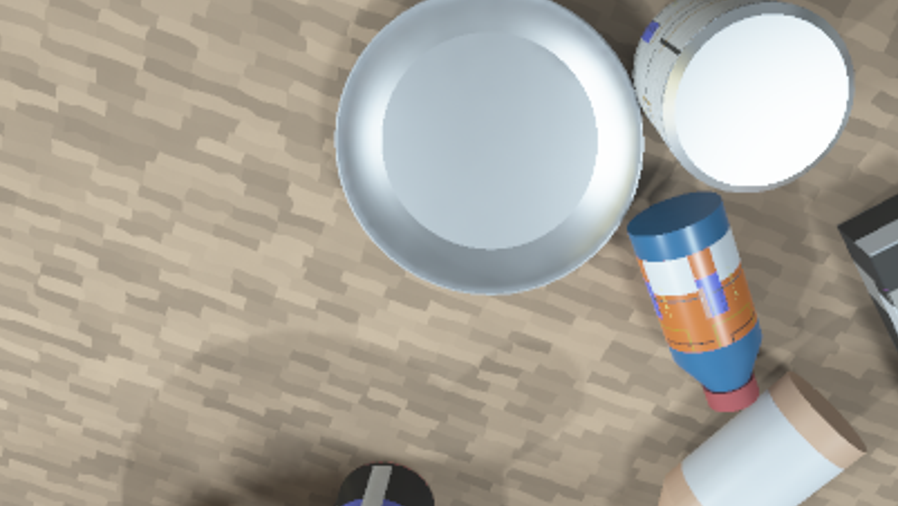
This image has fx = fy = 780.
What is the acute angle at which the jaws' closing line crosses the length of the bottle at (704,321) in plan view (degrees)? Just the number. 69
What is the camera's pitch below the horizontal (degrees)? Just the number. 69
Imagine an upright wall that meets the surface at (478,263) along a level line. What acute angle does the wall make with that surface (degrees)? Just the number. 60
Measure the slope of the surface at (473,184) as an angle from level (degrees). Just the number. 0
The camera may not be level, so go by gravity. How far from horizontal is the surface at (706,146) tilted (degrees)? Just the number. 0
